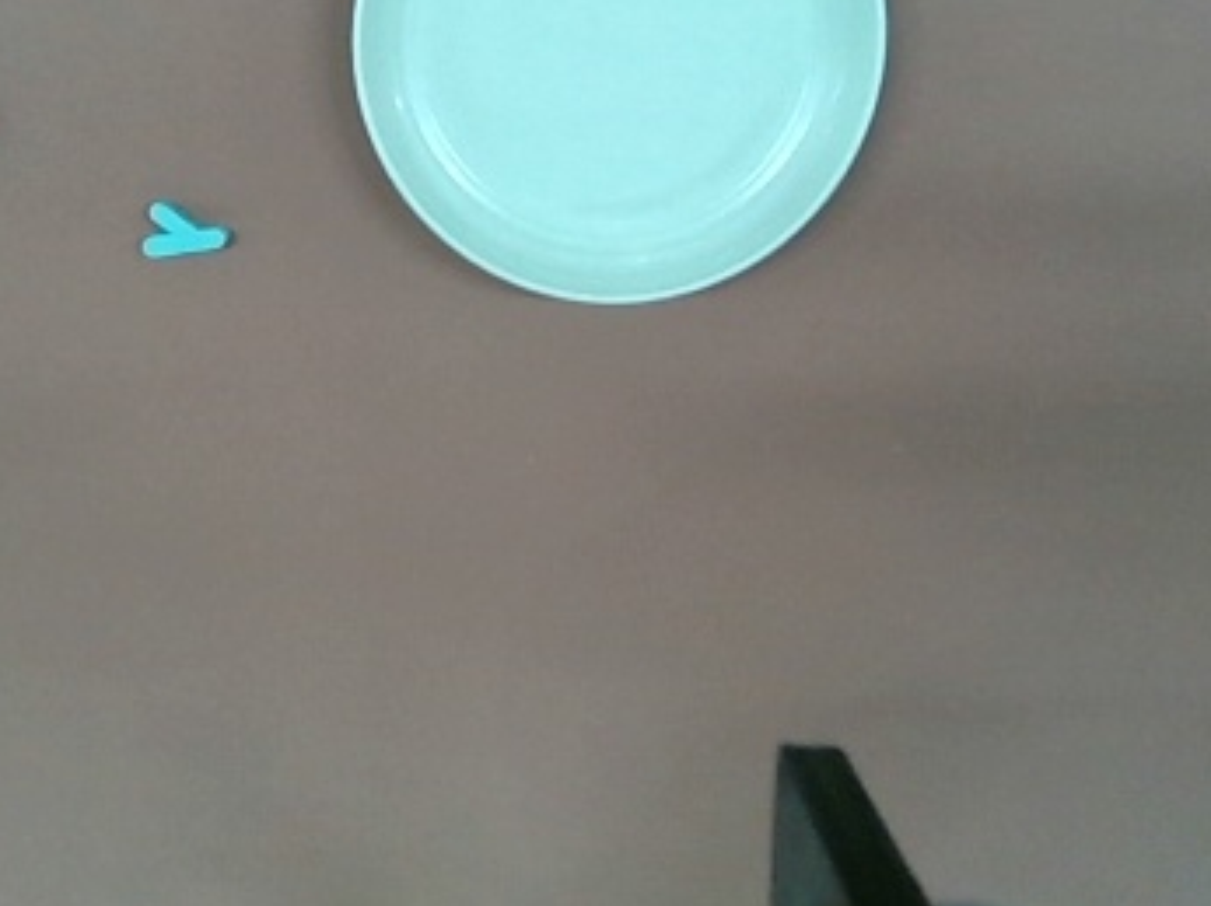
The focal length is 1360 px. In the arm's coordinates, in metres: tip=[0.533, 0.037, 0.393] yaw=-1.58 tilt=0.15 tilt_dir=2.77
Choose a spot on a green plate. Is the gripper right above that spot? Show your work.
Green plate: at (621, 22)
Where the gripper would land: (492, 182)
Error right in the image ≈ 0.050 m
Error up in the image ≈ 0.062 m
Image right, in the arm's axes = (cos(yaw), sin(yaw)) = (cos(-1.58), sin(-1.58)) = (-0.009, -1.000)
Image up, in the arm's axes = (-sin(yaw), cos(yaw)) = (1.000, -0.009)
Move = error right × image right + error up × image up = 0.050 × (-0.009, -1.000) + 0.062 × (1.000, -0.009) = (0.062, -0.051) m
Target = tip + move = (0.533, 0.037) + (0.062, -0.051) = (0.595, -0.014) m
Distance to move = √(0.062² + (-0.051)²) = 0.080 m
Lined up (within 0.02 m)? 0.080 ≥ 0.02, so no
